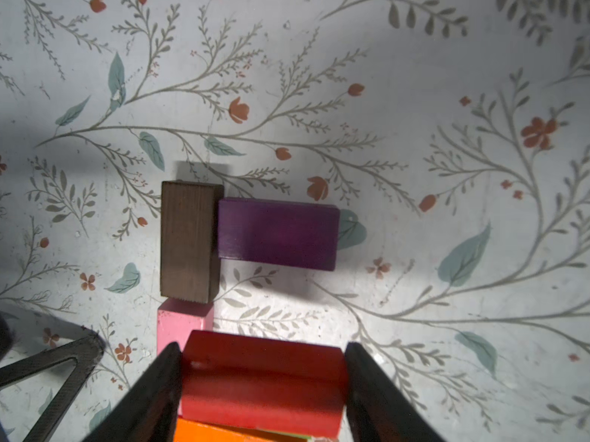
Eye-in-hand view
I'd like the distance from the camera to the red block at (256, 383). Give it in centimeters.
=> Depth: 8.9 centimeters.
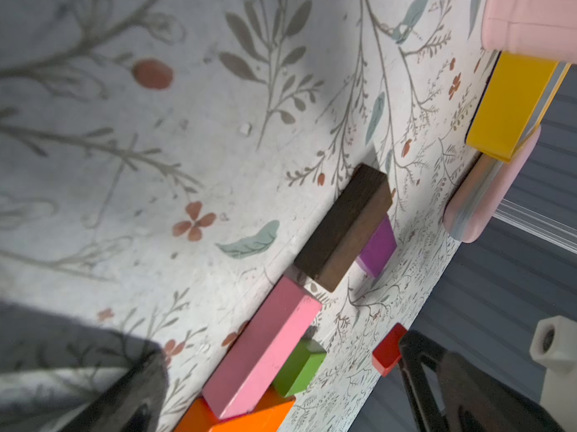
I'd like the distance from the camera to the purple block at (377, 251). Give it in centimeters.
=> Depth: 18.0 centimeters.
